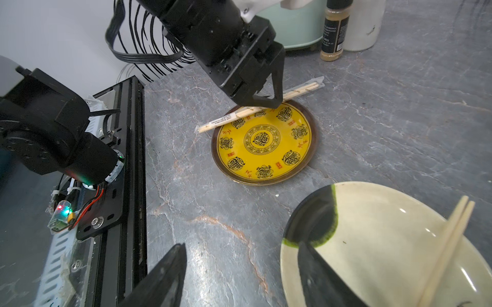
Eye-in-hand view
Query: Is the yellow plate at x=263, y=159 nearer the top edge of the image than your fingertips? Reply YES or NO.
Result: YES.
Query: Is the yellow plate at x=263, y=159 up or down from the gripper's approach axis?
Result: down
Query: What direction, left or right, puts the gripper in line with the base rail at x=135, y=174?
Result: left
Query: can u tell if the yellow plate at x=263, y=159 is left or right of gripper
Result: right
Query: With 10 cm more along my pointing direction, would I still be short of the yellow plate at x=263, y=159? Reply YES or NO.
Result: YES.
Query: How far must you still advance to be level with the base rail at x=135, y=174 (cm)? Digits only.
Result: 17.5
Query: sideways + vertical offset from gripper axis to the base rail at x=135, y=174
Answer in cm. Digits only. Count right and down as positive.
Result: -17.7, 6.9
